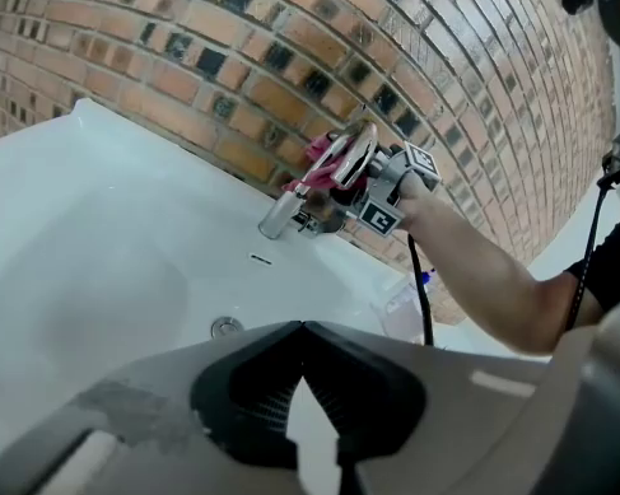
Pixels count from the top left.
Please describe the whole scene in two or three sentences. A white basin with a round metal drain stands against a wall of brown, orange and dark tiles. A person's arm, with a device bearing black and white square markers at the hand, reaches toward a chrome faucet where there is a pink cloth. The dark jaws of a gripper occupy the lower part of the view, and a container with a blue top is partly visible near the arm.
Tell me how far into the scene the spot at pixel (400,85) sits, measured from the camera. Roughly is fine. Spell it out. twenty-six centimetres
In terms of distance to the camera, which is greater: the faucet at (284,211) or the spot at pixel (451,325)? the spot at pixel (451,325)
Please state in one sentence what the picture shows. The picture shows a white sink beside a tiled wall, with a person's arm reaching toward the faucet and a gripper in the foreground.
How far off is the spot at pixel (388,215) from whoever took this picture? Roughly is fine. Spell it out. twenty-five centimetres
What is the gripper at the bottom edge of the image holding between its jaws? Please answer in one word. Nothing
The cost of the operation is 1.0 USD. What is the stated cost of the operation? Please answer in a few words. 1.0 USD
